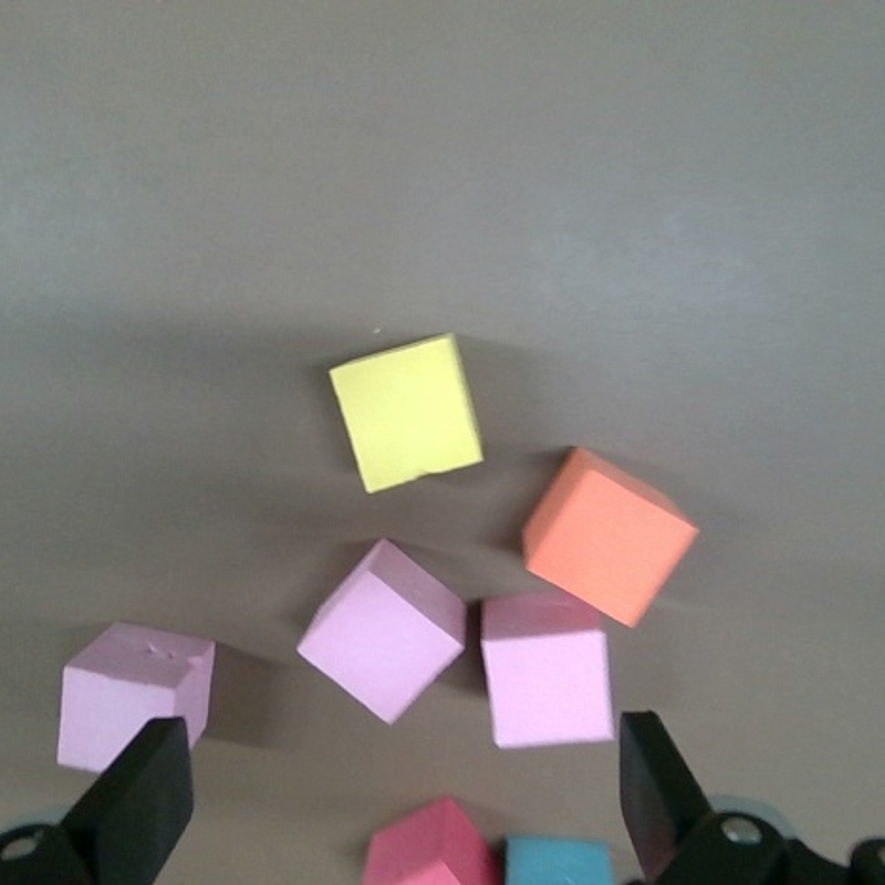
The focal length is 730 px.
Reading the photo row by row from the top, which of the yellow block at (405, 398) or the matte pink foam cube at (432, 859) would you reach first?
the yellow block
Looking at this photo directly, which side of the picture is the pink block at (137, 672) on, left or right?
left
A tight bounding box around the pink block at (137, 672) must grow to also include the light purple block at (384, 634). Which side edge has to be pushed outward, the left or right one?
right
